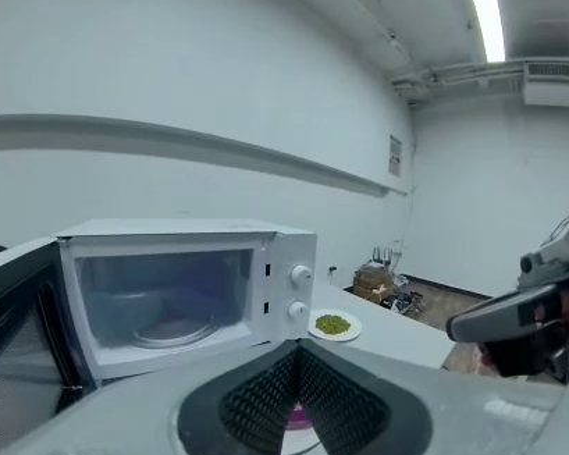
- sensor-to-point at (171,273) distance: 0.5 m
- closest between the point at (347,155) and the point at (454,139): the point at (347,155)
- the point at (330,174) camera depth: 2.1 m
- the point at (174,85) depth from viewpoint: 1.1 m
